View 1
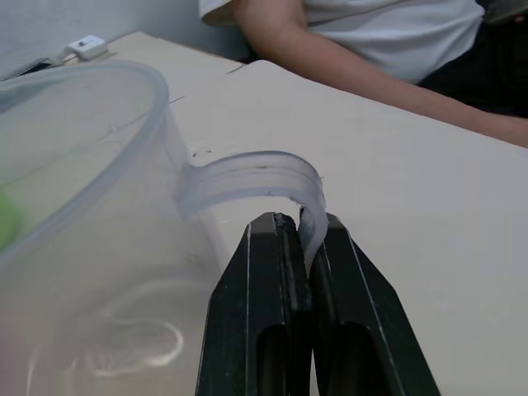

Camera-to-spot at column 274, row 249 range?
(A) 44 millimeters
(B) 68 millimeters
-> B
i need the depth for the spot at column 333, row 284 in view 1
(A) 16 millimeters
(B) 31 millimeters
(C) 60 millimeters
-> C
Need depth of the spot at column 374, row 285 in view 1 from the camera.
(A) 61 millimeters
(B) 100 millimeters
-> A
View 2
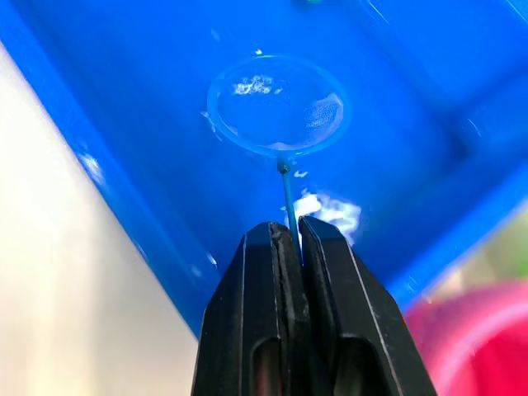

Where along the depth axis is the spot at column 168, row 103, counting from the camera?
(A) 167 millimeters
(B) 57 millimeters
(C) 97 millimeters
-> A
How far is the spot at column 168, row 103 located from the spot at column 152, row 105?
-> 8 millimeters
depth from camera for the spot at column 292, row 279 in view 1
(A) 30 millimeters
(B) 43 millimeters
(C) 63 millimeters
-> C
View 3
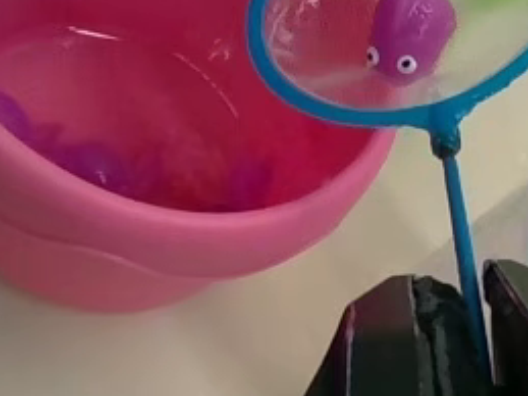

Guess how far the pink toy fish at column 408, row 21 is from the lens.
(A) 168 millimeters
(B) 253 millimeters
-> A
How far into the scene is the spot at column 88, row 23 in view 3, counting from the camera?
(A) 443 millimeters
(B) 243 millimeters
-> B
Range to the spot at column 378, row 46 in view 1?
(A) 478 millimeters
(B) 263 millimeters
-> A
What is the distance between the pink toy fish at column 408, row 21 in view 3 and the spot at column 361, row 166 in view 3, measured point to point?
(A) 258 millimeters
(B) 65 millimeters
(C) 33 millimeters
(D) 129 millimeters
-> C
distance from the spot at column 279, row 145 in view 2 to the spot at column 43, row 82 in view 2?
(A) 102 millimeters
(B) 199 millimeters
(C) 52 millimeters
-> A
